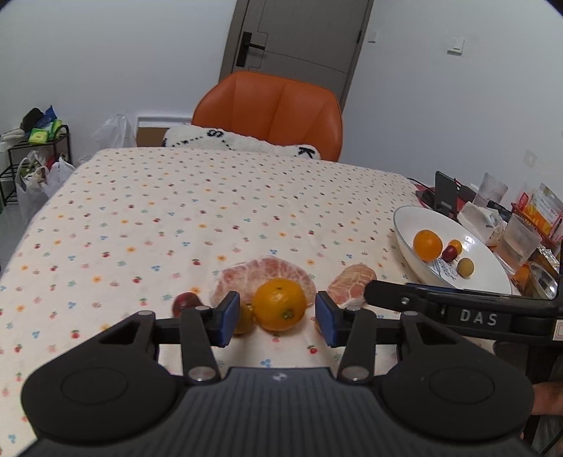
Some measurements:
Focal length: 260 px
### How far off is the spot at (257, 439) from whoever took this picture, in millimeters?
Around 39mm.

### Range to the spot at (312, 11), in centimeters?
Maybe 121.0cm.

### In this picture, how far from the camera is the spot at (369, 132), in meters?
1.448m from the camera.

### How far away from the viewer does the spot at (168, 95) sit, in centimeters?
Depth: 134.9cm.

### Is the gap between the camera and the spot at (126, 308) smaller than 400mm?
yes

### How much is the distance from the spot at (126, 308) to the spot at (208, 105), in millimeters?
Around 735mm.

